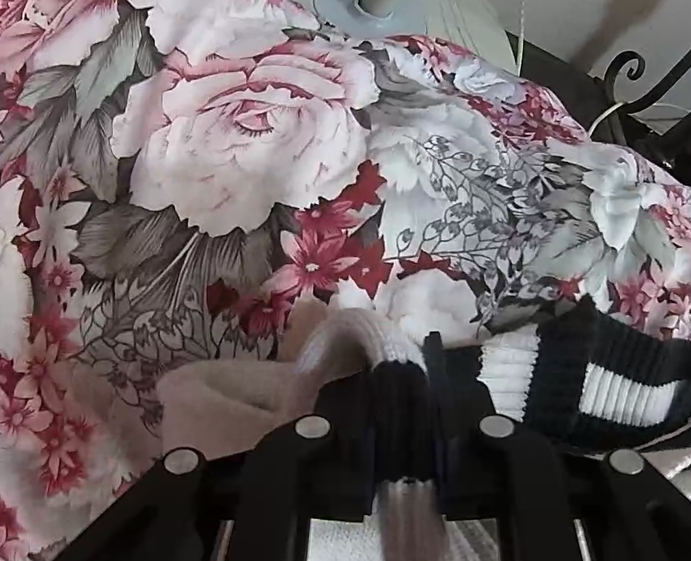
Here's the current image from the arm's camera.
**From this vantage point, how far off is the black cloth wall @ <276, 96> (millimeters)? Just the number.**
not in the image

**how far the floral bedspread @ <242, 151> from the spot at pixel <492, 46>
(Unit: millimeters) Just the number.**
389

